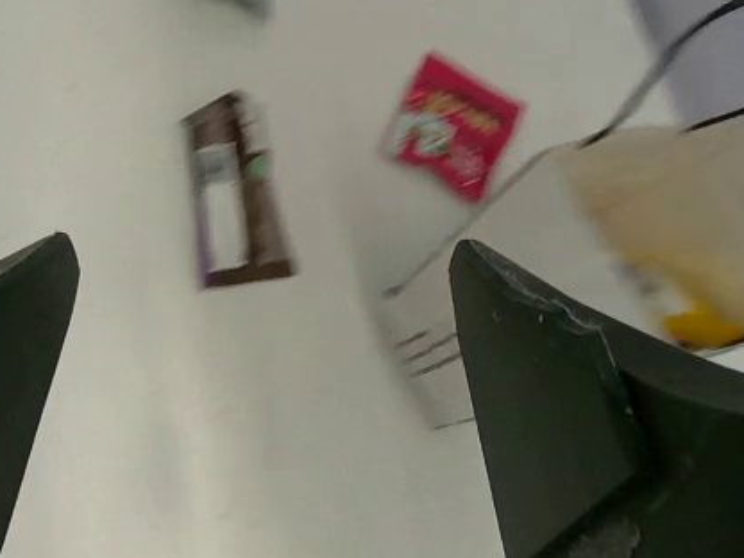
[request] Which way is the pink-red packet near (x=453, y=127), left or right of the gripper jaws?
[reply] Right
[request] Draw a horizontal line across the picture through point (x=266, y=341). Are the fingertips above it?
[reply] Yes
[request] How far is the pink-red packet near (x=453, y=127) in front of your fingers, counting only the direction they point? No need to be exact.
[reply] About 282 mm
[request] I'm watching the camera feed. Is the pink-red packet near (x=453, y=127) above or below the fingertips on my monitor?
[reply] Above
